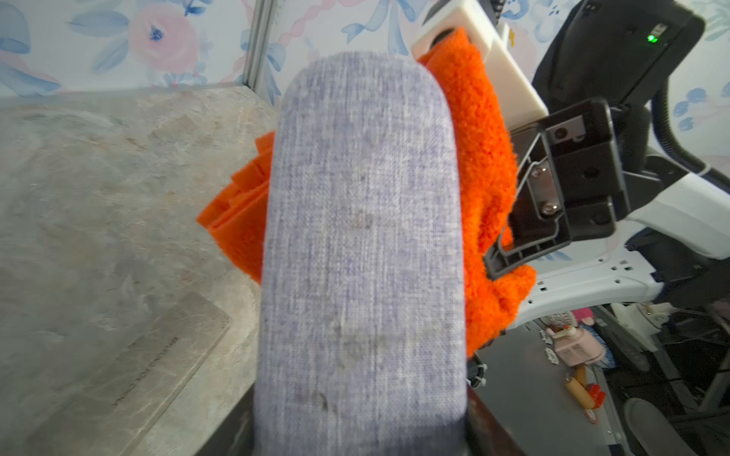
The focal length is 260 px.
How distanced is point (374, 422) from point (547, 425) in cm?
67.1

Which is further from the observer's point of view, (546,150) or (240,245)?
(546,150)

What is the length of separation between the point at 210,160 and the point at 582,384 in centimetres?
96.6

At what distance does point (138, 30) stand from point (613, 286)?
875 millimetres

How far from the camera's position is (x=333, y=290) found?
65 millimetres

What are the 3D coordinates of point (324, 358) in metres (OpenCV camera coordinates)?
(-0.009, 0.029, 0.063)

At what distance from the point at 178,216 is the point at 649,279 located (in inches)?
26.11

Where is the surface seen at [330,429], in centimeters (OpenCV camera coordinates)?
(-0.7, 4.5, 6.2)

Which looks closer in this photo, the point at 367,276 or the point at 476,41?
the point at 367,276

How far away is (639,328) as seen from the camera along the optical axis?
992 mm

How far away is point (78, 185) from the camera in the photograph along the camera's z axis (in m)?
0.351

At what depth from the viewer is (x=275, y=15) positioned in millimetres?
667

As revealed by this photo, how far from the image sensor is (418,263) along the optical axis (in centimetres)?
6.8

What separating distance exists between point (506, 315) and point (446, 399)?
6.3cm

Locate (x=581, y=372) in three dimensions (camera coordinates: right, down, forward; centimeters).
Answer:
(56.9, 33.7, 65.4)

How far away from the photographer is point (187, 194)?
0.426 metres

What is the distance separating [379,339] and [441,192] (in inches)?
1.59

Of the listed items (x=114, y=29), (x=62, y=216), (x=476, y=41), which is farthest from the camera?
(x=114, y=29)

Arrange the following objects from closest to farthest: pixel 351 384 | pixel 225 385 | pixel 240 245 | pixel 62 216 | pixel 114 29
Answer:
pixel 351 384, pixel 240 245, pixel 225 385, pixel 62 216, pixel 114 29

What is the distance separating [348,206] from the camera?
6.7 centimetres

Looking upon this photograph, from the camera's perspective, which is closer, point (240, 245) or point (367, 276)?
point (367, 276)

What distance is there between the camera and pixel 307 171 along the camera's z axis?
6.9cm

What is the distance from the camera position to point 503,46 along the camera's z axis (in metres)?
0.128
